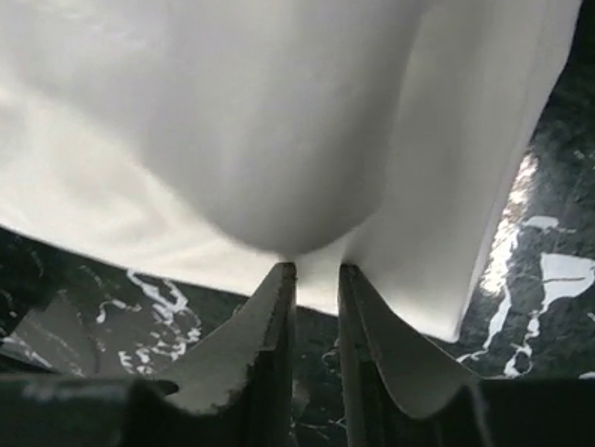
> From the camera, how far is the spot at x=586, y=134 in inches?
4.3 inches
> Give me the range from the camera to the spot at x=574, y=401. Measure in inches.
1.3 inches
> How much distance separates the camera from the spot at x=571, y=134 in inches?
4.4 inches
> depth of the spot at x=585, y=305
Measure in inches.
5.9 inches
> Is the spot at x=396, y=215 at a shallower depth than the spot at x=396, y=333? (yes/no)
No
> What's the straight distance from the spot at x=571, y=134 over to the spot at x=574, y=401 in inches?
3.6 inches
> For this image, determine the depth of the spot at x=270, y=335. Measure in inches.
3.9 inches
